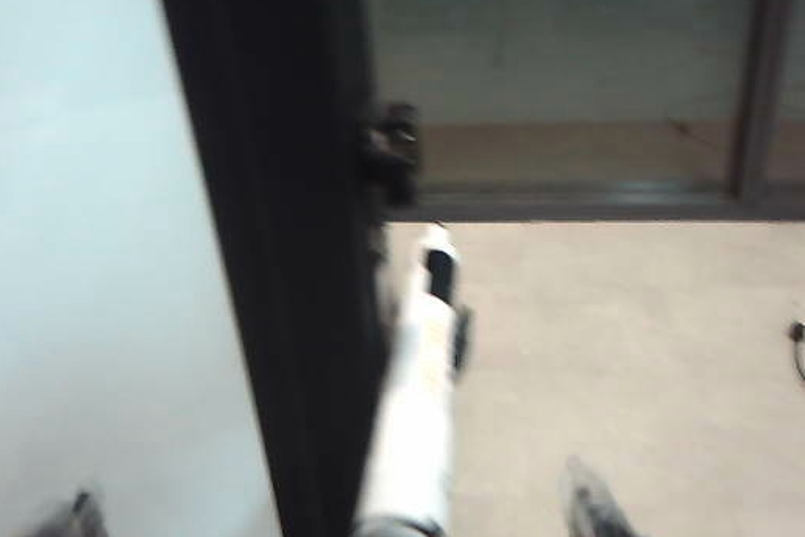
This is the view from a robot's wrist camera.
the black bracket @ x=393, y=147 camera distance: 141 mm
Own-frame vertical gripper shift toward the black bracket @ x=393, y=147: up
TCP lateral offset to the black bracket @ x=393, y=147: right: 6 mm
